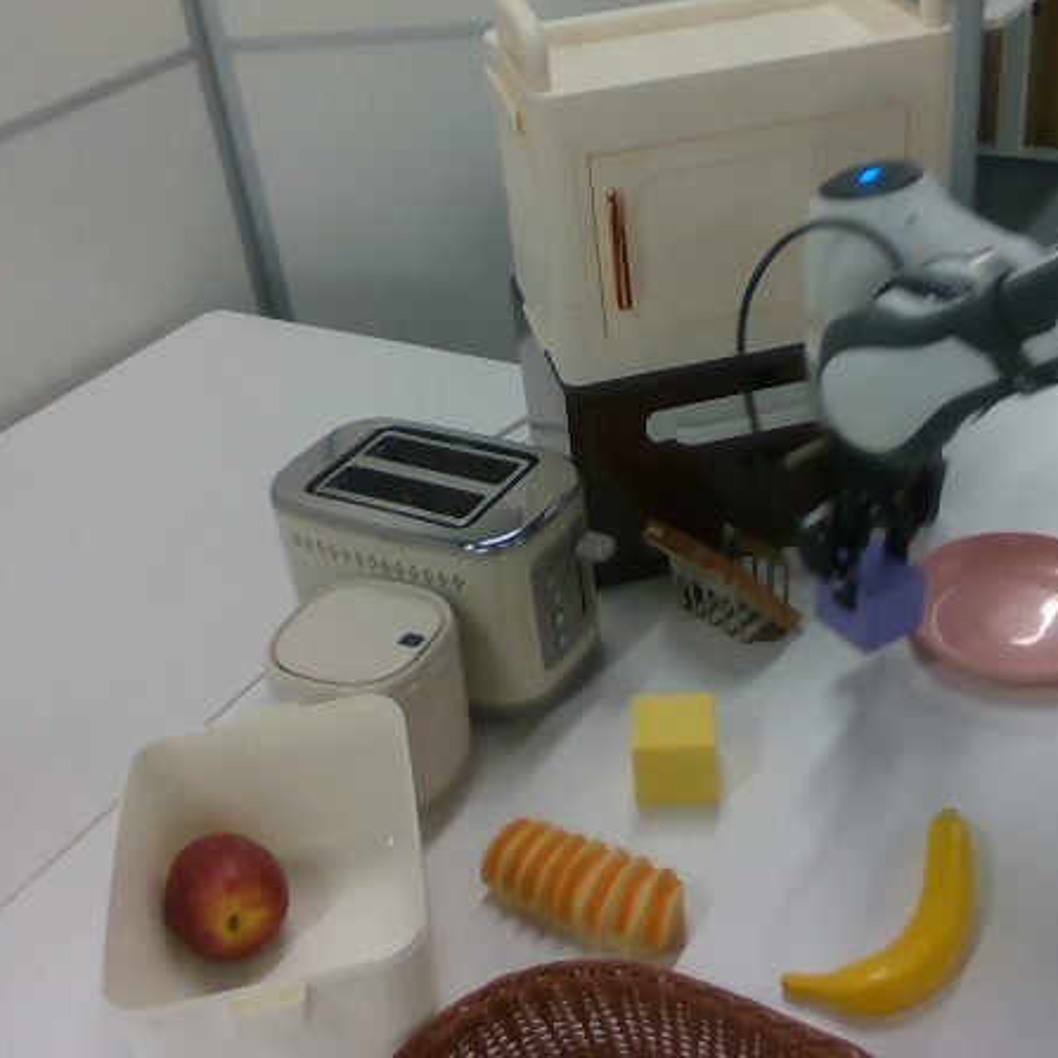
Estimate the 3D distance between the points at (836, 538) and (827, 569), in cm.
2.9
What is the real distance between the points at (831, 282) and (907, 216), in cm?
6.7
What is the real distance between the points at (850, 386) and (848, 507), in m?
0.23
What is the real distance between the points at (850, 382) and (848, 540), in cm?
26.5
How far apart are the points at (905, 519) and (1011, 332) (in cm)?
34.2
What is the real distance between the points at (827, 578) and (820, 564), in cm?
1.9
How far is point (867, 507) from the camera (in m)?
1.06
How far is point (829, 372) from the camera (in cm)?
85.5
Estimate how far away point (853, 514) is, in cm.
106.1
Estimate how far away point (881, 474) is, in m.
1.02
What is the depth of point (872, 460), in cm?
101.6
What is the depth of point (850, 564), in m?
1.09
